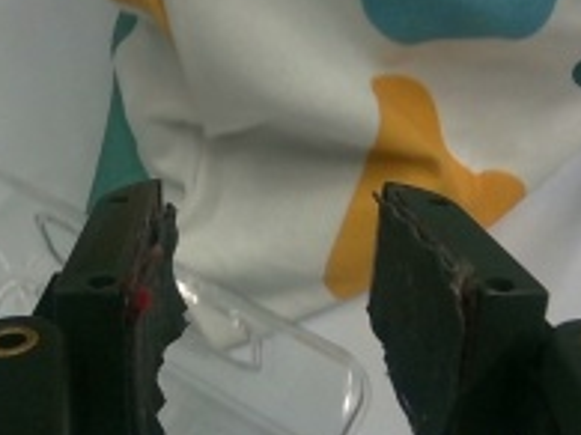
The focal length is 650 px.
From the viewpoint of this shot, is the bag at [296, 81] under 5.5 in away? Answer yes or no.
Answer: No
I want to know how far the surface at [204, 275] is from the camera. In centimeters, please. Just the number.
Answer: 24.0
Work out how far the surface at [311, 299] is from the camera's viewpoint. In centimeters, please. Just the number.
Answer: 24.8
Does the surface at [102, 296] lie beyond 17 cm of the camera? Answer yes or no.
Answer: No
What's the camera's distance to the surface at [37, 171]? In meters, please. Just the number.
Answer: 0.301
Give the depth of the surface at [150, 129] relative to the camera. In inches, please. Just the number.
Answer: 8.8
